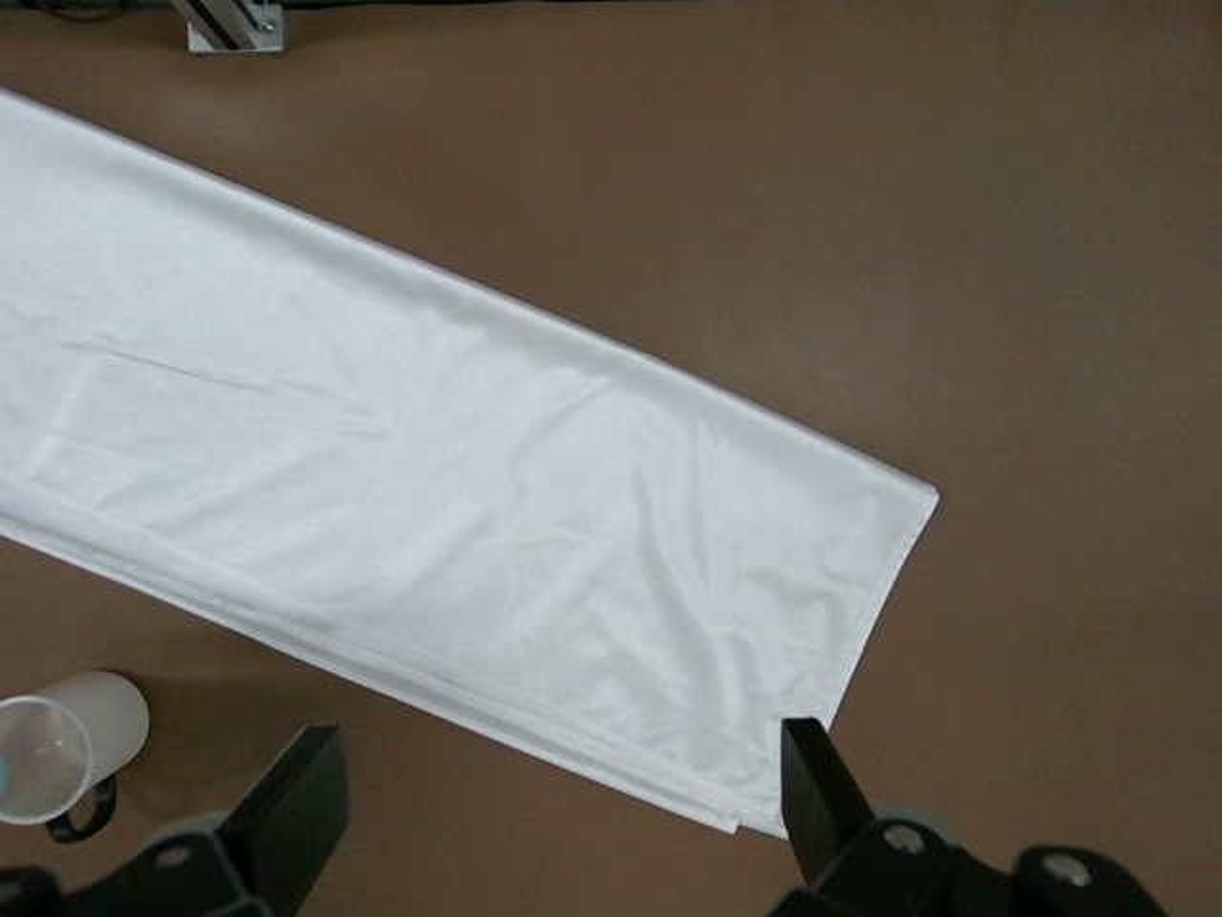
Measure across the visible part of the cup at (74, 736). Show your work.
Physical span: about 13.6 cm
Edge pixels: (74, 677), (74, 841)
Apparent span = 841 - 677 = 164 px
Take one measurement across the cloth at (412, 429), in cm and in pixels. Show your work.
Physical span: about 35.4 cm
Edge pixels: (315, 664), (474, 283)
Apparent span = sqrt((474 - 315)^2 + (664 - 283)^2) = 413 px
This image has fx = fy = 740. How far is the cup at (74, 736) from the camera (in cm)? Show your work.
Depth = focal length * physical span / apparent span = 740 * 13.6 / 164 = 61.4 cm
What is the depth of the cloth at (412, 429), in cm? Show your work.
Depth = focal length * physical span / apparent span = 740 * 35.4 / 413 = 63.4 cm
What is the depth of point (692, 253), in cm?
64.9
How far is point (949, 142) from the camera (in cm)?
66.0
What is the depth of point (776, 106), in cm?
65.4
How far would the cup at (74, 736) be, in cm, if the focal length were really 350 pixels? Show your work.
Depth = focal length * physical span / apparent span = 350 * 13.6 / 164 = 29.0 cm
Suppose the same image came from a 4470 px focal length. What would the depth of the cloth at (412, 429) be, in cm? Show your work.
Depth = focal length * physical span / apparent span = 4470 * 35.4 / 413 = 383.1 cm
